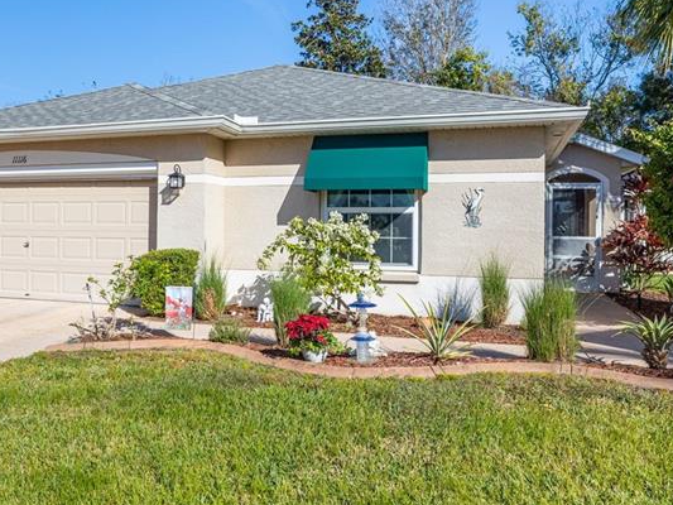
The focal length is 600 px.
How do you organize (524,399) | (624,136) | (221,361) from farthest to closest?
(624,136) → (221,361) → (524,399)

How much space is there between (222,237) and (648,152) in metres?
8.25

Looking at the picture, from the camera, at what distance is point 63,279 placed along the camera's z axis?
1204cm

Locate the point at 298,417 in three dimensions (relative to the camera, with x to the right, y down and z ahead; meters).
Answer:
(-0.34, 1.42, 5.26)

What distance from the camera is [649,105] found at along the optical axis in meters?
26.7

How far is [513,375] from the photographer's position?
6.77m

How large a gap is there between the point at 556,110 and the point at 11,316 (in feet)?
32.6

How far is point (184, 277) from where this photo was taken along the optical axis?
10.5 meters

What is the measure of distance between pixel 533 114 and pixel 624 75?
23.1 metres

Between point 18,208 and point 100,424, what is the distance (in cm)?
907

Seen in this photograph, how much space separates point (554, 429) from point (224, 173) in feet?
27.8

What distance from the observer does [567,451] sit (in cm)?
466

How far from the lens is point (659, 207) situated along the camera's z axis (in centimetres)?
1058

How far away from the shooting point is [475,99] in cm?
1144

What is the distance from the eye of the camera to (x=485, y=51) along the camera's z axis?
1079 inches

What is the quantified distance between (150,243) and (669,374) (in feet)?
28.9

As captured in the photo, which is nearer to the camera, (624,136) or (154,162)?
(154,162)

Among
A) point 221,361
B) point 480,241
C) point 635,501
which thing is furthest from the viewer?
point 480,241

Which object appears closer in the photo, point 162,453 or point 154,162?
point 162,453

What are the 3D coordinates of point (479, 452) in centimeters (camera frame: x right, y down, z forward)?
(102, 146, 459)

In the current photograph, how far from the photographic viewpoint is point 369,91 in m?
13.0

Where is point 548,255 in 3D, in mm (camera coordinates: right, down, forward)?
(5531, 55, 16571)

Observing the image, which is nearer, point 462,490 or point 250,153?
point 462,490
